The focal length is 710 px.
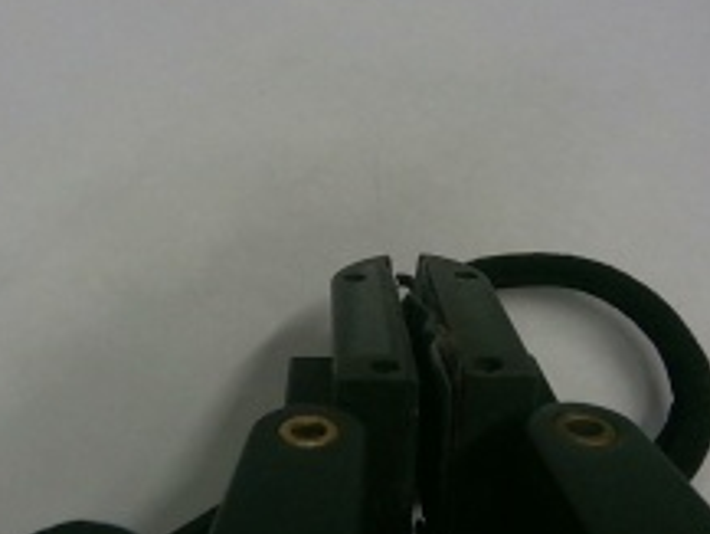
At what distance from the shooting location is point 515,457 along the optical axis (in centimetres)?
7.6

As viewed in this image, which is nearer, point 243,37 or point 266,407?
point 266,407

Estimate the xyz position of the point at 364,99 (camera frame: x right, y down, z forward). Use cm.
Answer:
(0.2, -3.4, 14.5)

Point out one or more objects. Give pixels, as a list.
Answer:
- black elastic ring [662,339]

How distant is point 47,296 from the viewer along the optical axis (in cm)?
11.6

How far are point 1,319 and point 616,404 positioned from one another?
96 mm

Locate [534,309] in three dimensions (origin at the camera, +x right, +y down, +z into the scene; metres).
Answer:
(0.028, 0.007, 0.110)

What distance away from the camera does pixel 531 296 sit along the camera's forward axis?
11.4 centimetres

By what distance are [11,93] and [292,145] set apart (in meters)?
0.056

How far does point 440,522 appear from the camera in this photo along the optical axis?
8.0 cm

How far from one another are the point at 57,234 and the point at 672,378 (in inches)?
4.05

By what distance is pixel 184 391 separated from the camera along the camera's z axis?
0.110m

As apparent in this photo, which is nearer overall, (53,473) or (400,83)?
(53,473)

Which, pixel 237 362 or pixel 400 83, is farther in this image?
pixel 400 83

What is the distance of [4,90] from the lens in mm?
138

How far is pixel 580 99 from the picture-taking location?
151 millimetres

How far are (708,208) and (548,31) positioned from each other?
5.3cm

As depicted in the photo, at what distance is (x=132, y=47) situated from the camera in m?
0.147
